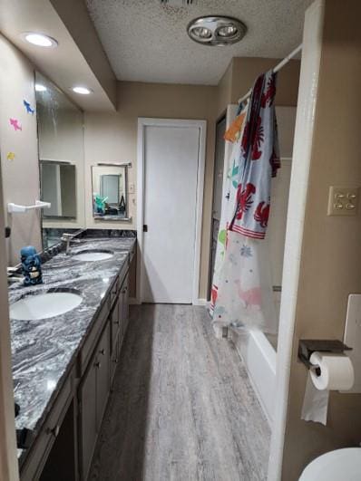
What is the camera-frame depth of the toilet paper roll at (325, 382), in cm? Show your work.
Edge pixels: (334, 354), (324, 425)
Real size across the view ~ 27.5 cm
Size in the image = sqrt((334 - 324)**2 + (425 - 354)**2) = 72 px
Focal length ~ 310 px
Distance = focal length * real size / size in the image = 310 * 27.5 / 72 = 118.4 cm
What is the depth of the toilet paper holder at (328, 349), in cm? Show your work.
Edge pixels: (298, 349), (352, 349)
Real size across the view ~ 21.4 cm
Size in the image = 352 - 298 = 54 px
Distance = focal length * real size / size in the image = 310 * 21.4 / 54 = 122.9 cm
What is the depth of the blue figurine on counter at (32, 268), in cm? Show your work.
Edge pixels: (29, 246), (33, 285)
Real size across the view ~ 22.3 cm
Size in the image = sqrt((33 - 29)**2 + (285 - 246)**2) = 39 px
Distance = focal length * real size / size in the image = 310 * 22.3 / 39 = 177.3 cm
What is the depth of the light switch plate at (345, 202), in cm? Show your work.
Edge pixels: (327, 201), (358, 201)
Real size across the view ~ 11.6 cm
Size in the image = 358 - 327 = 31 px
Distance = focal length * real size / size in the image = 310 * 11.6 / 31 = 116.0 cm
